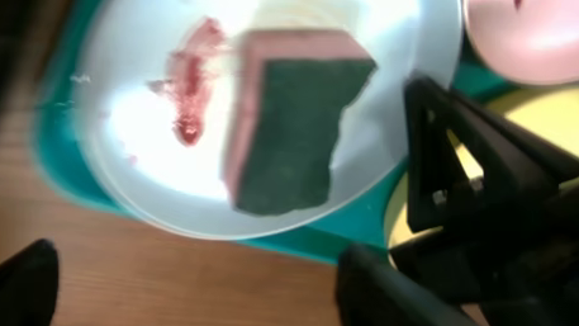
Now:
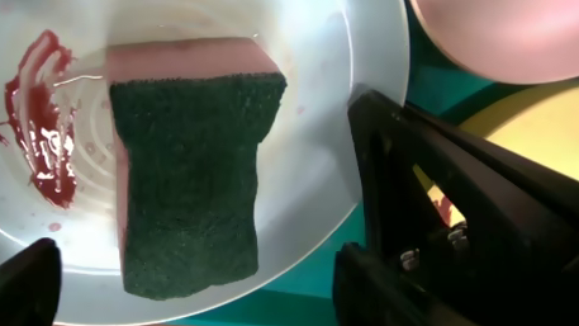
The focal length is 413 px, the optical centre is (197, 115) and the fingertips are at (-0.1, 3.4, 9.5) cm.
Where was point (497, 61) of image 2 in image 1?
[512, 64]
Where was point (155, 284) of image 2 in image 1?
[259, 205]
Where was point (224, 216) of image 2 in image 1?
[317, 159]
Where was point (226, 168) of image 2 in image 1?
[325, 123]
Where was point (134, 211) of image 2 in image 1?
[254, 150]
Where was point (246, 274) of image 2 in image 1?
[320, 203]
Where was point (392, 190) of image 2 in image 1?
[430, 149]
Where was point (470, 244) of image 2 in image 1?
[486, 186]
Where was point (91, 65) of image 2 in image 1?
[237, 43]
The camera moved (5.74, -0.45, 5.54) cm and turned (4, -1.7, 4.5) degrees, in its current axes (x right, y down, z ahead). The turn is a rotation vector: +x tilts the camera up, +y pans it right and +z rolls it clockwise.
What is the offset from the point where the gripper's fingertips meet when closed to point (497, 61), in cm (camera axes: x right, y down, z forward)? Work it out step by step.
In image 1: (512, 64)
Lens distortion: small, but the parallax is too slight for a reliable depth
Estimated depth ~ 17.4 cm
Right of the camera ~ 12.8 cm
Down from the camera ~ -2.3 cm
From the fingertips = (right, down, depth) - fingertips = (12.8, -2.3, 17.4) - (-0.1, 3.4, 9.5) = (12.9, -5.7, 7.9) cm
Would the fingertips close on that exact spot? no
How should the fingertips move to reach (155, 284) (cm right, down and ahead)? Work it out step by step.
In image 1: (259, 205)
Lens distortion: small
With the camera's turn undone = (259, 205) rotated by (-4, 1.7, -4.5) degrees = (281, 230)
Disparity in x = 281 - 155 = 126 px
Pixels from centre = 281 - 197 = 84 px
Depth = (focal length * move right - pixels from centre * move ahead) / disparity = (413 * 5.74 - 84 * 5.54) / 126 = (2370.62 - 465.36) / 126 = 1905.26 / 126 = 15.1 cm
Right of the camera = (x - centre x) * depth / focal length = (155 - 197) * 15.1 / 413 = -1.5 cm
Down from the camera = (y - centre y) * depth / focal length = (284 - 115) * 15.1 / 413 = 6.2 cm
From the fingertips = (right, down, depth) - fingertips = (-1.5, 6.2, 15.1) - (-0.1, 3.4, 9.5) = (-1.4, 2.8, 5.6) cm
Would the fingertips close on that exact spot? no
